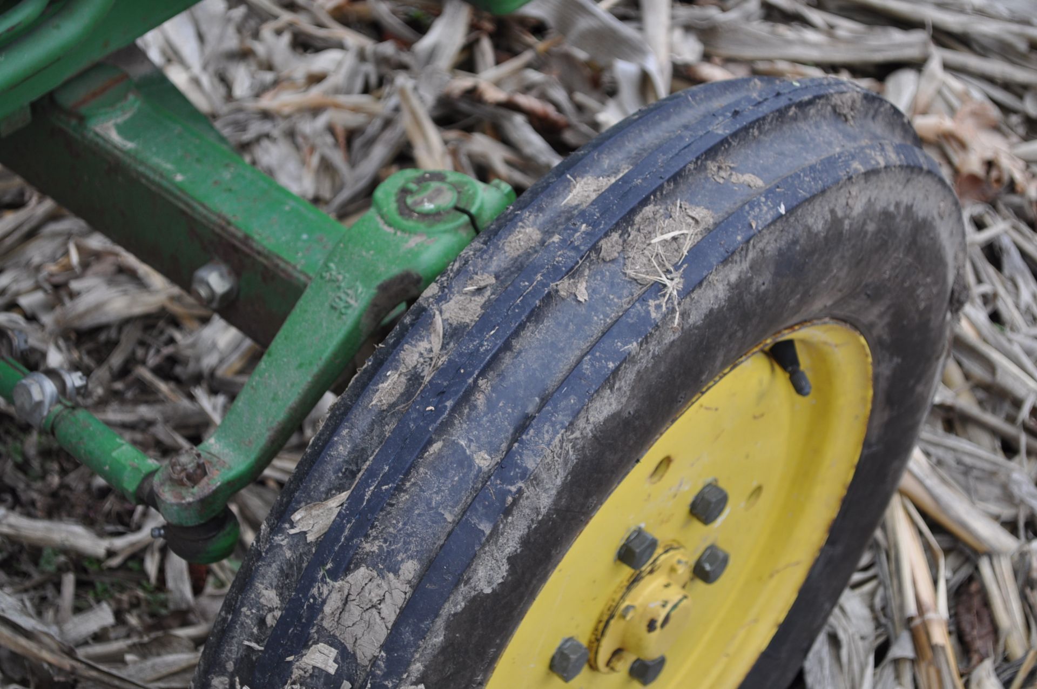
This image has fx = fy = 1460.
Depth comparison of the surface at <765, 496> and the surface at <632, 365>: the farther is the surface at <765, 496>.
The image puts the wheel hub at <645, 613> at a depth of 89.7 cm.
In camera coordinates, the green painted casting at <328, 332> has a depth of 81.2 cm.
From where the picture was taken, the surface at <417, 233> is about 82.1 cm away.
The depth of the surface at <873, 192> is 82.5 cm.
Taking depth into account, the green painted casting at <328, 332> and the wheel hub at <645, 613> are 26.6 cm apart.
